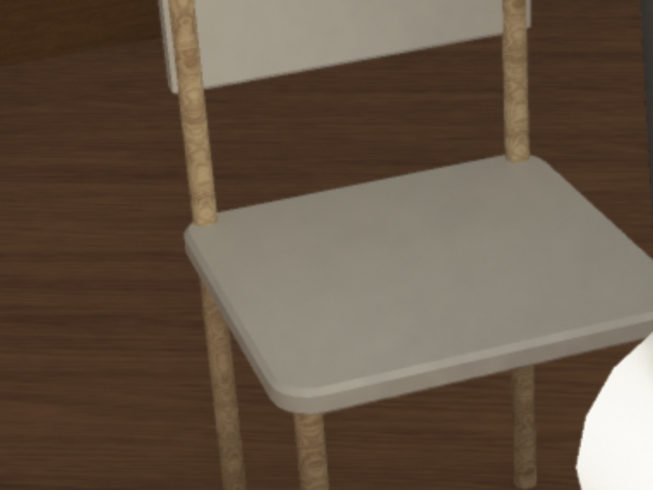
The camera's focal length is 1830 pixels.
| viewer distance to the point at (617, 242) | 1.9 m |
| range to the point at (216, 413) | 2.2 m |
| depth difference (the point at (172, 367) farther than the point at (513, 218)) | 0.7 m |
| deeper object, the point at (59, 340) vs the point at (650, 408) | the point at (59, 340) |
